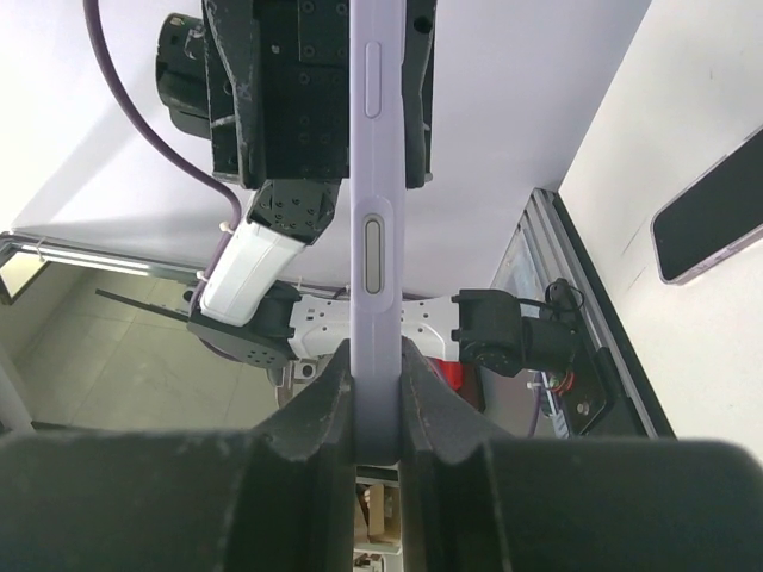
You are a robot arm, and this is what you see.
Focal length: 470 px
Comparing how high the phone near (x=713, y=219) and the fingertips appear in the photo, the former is higher.
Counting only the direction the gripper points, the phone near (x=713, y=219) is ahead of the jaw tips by 19.5 centimeters.
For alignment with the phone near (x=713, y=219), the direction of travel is right.
